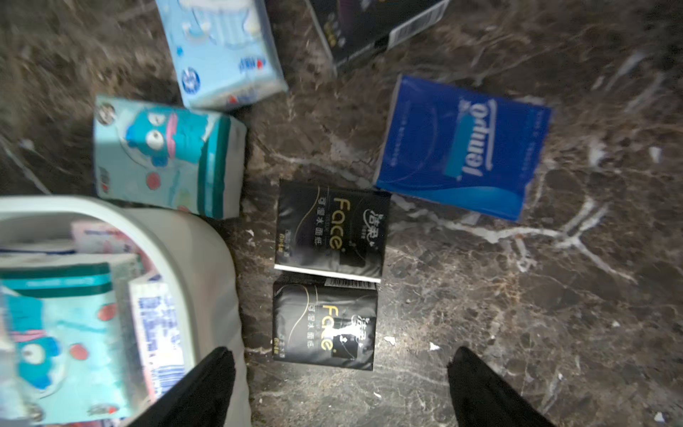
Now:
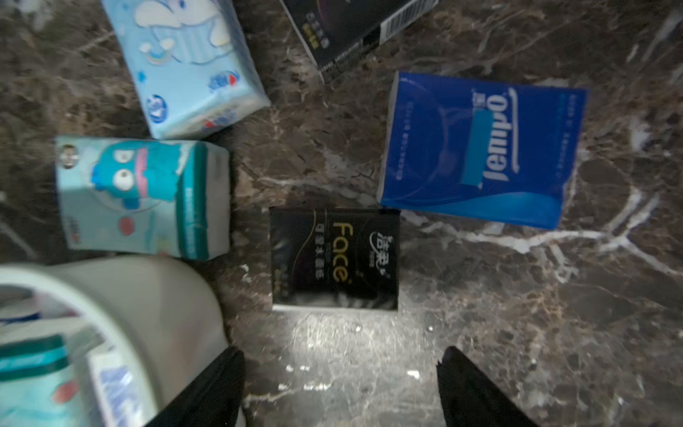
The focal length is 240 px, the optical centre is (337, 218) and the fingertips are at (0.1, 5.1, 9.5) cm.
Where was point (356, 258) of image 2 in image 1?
[350, 230]
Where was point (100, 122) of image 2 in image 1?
[130, 87]
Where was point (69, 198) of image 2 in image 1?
[103, 150]
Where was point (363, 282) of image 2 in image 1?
[354, 251]
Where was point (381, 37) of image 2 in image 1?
[390, 42]
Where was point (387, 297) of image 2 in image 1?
[373, 266]
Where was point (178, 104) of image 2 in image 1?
[210, 79]
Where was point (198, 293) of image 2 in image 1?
[217, 247]
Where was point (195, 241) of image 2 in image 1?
[213, 201]
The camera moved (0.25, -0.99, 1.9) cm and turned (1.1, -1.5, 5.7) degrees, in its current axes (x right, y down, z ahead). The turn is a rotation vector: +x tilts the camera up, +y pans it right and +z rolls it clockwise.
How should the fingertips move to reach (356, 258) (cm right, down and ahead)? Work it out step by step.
Match in image 1: (350, 230)
Lens distortion: small
With the camera's turn undone = (350, 230) rotated by (-1.1, 1.5, -5.7) degrees = (358, 233)
Disparity in y = 233 − 258 = -25 px
Pixels from centre = 233 − 218 = 15 px
Depth = (focal length × move down − pixels from centre × move ahead) / disparity = (240 × (-0.99) − 15 × 1.9) / (-25) = (-237.6 − 28.5) / (-25) = -266.1 / (-25) = 10.6 cm
Right of the camera = (x − centre x) × depth / focal length = (356 − 337) × 10.6 / 240 = 0.8 cm
Down from the camera = (y − centre y) × depth / focal length = (258 − 218) × 10.6 / 240 = 1.8 cm
From the fingertips = (right, down, depth) − fingertips = (0.8, 1.8, 10.6) − (0.1, 5.1, 9.5) = (0.7, -3.3, 1.1) cm
Would closing now pinch that exact spot? no
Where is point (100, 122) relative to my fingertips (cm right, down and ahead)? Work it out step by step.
Match in image 1: (130, 87)
Lens distortion: small
With the camera's turn undone = (130, 87) rotated by (-1.1, 1.5, -5.7) degrees = (131, 116)
Disparity in x = 131 − 100 = 31 px
Pixels from centre = 131 − 337 = -206 px
Depth = (focal length × move right − pixels from centre × move ahead) / disparity = (240 × 0.25 − (-206) × 1.9) / 31 = (60 − (-391.4)) / 31 = 451.4 / 31 = 14.6 cm
Right of the camera ≈ -14.5 cm
Down from the camera ≈ -5.4 cm
From the fingertips = (right, down, depth) − fingertips = (-14.5, -5.4, 14.6) − (0.1, 5.1, 9.5) = (-14.6, -10.5, 5.1) cm
Would closing now pinch that exact spot? no
